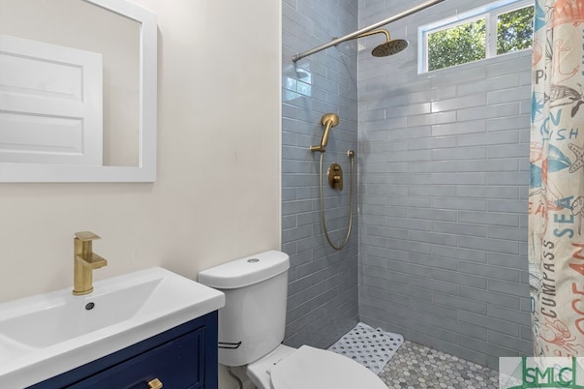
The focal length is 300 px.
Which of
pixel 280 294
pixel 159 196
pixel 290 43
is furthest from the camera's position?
pixel 290 43

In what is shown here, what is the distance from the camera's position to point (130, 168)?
3.39 feet

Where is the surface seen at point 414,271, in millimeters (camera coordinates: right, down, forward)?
(842, 531, 2102)

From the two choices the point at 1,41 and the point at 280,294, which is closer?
the point at 1,41

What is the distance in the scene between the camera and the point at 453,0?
1.89m

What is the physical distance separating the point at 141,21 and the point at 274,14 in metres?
0.78

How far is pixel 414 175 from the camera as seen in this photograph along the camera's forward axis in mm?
2073

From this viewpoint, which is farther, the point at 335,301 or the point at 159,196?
the point at 335,301

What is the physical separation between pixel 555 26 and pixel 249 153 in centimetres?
119

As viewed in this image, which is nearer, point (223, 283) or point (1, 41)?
point (1, 41)

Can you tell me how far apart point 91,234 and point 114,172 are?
23cm

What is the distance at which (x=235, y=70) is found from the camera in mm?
1390

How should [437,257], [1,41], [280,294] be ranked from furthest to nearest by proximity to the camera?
[437,257] → [280,294] → [1,41]

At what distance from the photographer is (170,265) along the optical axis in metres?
1.16

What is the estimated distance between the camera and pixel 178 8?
1169mm

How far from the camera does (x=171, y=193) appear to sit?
3.81 ft

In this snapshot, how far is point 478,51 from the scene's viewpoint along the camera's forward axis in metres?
1.87

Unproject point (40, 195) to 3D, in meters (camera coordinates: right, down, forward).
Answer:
(-0.72, 0.00, 0.86)

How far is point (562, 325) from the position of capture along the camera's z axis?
914 mm

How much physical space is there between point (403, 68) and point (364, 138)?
537 mm

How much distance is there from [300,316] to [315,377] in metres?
0.66

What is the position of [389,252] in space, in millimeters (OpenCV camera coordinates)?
(706, 416, 2195)

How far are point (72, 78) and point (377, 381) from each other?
1.46m
